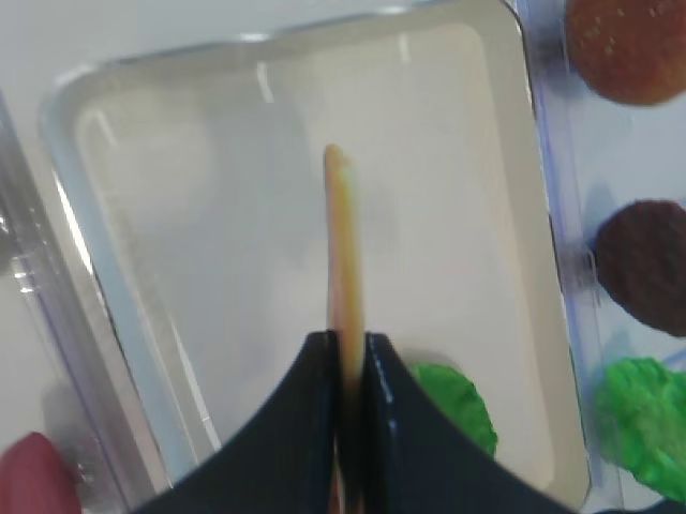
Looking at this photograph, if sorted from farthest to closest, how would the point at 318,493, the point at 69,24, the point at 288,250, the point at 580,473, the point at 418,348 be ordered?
the point at 580,473 → the point at 418,348 → the point at 288,250 → the point at 69,24 → the point at 318,493

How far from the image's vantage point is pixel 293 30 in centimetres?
27.9

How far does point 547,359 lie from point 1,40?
0.36 m

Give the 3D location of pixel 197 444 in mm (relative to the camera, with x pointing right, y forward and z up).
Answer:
(-81, 294, -118)

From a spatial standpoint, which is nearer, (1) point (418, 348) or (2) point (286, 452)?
(2) point (286, 452)

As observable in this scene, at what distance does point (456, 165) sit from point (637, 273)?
5.29 inches

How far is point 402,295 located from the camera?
321 millimetres

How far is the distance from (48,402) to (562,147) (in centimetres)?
32.9

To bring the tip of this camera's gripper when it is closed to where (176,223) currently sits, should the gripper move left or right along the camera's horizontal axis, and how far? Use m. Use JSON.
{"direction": "left", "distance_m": 0.089}

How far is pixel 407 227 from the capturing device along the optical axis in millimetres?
316

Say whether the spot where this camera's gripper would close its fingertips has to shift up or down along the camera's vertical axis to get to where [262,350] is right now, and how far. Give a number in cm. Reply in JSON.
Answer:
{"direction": "down", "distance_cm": 3.9}

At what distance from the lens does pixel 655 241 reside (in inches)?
12.36

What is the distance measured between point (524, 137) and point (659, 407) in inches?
8.18

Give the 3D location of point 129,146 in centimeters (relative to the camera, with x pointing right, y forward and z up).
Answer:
(-10.8, 26.5, 4.4)

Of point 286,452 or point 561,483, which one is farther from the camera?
point 561,483

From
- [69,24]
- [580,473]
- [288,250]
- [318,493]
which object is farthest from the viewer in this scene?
[580,473]

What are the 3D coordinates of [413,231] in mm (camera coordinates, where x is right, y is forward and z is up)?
(42, 318, 1)

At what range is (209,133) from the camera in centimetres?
27.5

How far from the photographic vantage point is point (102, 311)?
0.875ft

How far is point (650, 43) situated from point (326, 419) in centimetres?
26.8

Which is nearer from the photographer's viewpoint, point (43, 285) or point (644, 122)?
point (43, 285)

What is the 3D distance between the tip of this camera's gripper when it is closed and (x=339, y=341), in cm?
1.2

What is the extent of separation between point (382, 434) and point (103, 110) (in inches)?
9.32

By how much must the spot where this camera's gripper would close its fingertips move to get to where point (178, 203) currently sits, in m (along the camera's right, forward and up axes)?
(-0.088, 0.154, 0.043)

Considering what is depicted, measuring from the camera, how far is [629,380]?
37.3 cm

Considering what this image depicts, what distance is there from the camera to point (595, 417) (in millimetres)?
386

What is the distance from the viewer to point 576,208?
13.82 inches
